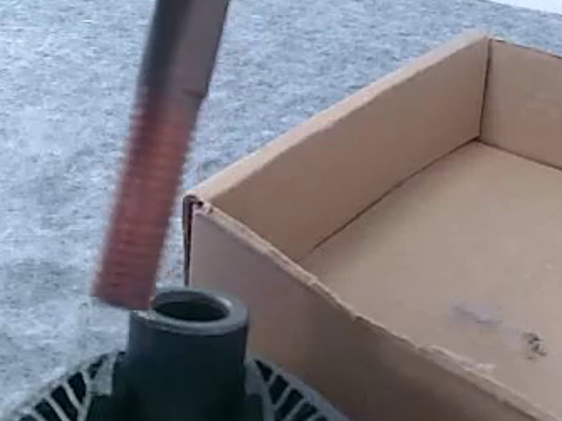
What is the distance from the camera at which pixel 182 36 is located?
96 mm

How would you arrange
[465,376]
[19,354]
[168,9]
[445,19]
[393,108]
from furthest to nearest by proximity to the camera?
1. [445,19]
2. [393,108]
3. [19,354]
4. [465,376]
5. [168,9]

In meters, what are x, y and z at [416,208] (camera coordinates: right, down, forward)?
(0.050, -0.001, 0.285)

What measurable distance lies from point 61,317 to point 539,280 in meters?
0.154

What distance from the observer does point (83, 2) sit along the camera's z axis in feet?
1.407

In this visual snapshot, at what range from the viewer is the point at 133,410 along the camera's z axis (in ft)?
0.404

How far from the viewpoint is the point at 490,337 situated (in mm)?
232

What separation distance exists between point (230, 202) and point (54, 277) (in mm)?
65

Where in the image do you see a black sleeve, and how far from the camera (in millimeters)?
(178, 401), 120 millimeters

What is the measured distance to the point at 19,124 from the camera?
30.7 cm

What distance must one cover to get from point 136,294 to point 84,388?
0.024m

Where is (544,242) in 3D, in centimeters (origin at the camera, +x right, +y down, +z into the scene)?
(9.2, 1.1, 27.3)

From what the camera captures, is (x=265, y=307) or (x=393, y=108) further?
(x=393, y=108)

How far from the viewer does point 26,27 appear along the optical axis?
394 mm

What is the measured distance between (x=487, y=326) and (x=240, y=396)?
0.429 ft

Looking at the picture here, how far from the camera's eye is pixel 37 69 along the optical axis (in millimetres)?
352

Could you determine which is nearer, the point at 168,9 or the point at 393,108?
the point at 168,9

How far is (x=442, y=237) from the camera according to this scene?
0.271 meters
